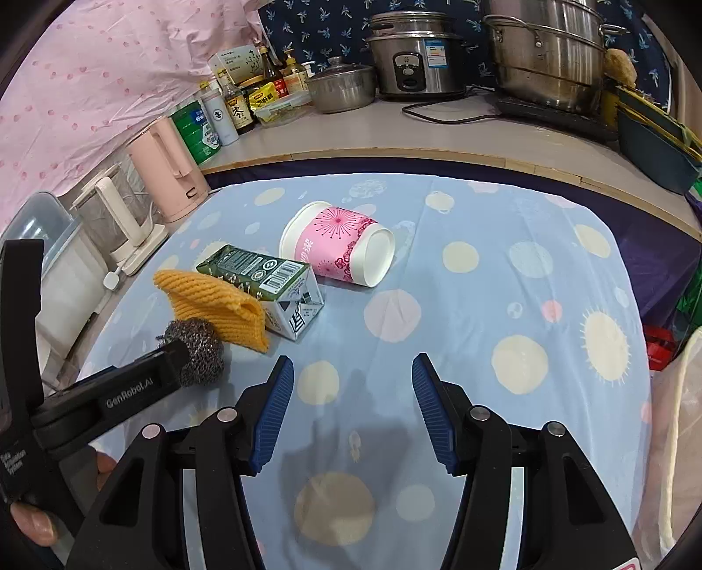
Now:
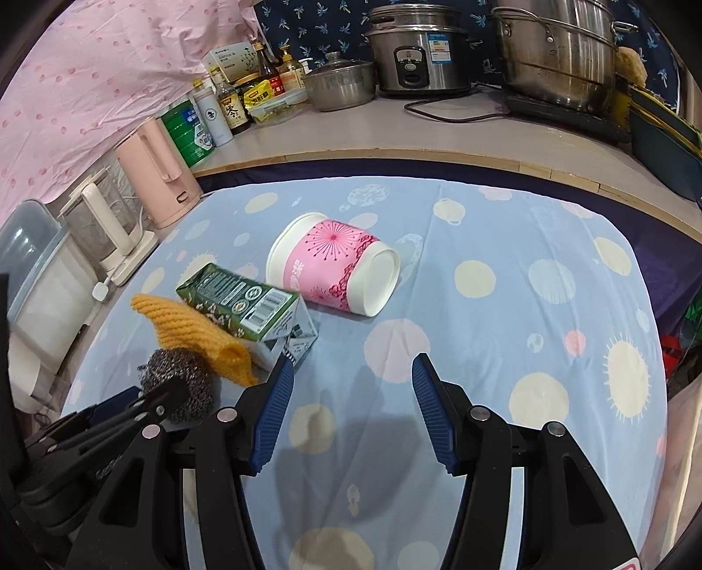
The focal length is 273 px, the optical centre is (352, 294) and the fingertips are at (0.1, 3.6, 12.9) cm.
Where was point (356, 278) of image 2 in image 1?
[357, 252]
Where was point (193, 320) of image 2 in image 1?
[216, 283]
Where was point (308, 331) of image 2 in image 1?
[315, 299]
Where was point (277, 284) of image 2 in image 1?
[289, 258]
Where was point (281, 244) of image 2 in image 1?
[292, 227]
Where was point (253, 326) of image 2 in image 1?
[270, 289]
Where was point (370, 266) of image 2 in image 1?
[369, 243]
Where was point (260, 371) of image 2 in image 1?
[272, 334]
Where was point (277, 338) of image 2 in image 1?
[290, 301]
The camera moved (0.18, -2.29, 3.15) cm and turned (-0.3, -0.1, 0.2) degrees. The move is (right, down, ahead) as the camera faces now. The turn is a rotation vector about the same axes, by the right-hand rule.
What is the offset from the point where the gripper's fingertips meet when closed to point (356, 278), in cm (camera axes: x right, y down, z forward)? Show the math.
In image 1: (357, 252)
Lens distortion: small
With the camera's turn undone = (357, 252) rotated by (0.3, 0.1, -0.2) degrees = (357, 251)
Parallax in y = 251 - 278 = -27 px
Pixels from centre = 251 - 294 = -43 px
Depth = (focal length × move down - pixels from centre × move ahead) / parallax = (273 × (-2.29) - (-43) × 3.15) / (-27) = (-625.17 - (-135.45)) / (-27) = -489.72 / (-27) = 18.1 cm
Right of the camera = (x - centre x) × depth / focal length = (356 - 352) × 18.1 / 273 = 0.3 cm
Down from the camera = (y - centre y) × depth / focal length = (278 - 294) × 18.1 / 273 = -1.1 cm
Offset = (right, down, depth) - fingertips = (0.3, -1.1, 18.1) - (0.1, 3.6, 12.9) = (0.2, -4.7, 5.2) cm
Would the fingertips close on that exact spot? no
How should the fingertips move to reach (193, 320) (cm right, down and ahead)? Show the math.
In image 1: (216, 283)
Lens distortion: too large to triangulate
Estimated depth ≈ 15.3 cm
Right of the camera ≈ -10.2 cm
Down from the camera ≈ 1.7 cm
Offset = (right, down, depth) - fingertips = (-10.2, 1.7, 15.3) - (0.1, 3.6, 12.9) = (-10.3, -1.9, 2.4) cm
Would the fingertips close on that exact spot? no
